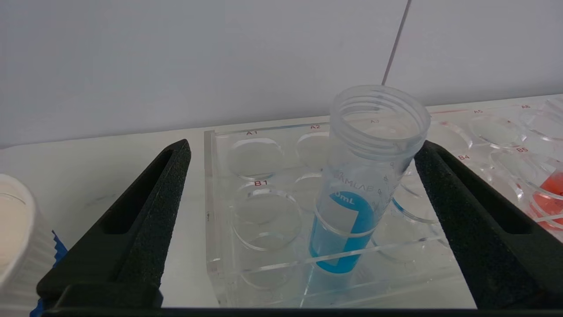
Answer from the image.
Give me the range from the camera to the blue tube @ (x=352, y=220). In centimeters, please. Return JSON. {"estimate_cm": 11.3}
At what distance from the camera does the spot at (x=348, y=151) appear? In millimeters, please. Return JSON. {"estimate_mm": 91}
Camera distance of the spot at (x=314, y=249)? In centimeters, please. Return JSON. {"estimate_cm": 14.8}
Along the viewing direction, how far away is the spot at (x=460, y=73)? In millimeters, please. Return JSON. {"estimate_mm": 305}
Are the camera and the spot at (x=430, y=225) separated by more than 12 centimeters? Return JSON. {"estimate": true}
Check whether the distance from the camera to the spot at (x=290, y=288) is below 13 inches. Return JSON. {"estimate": true}
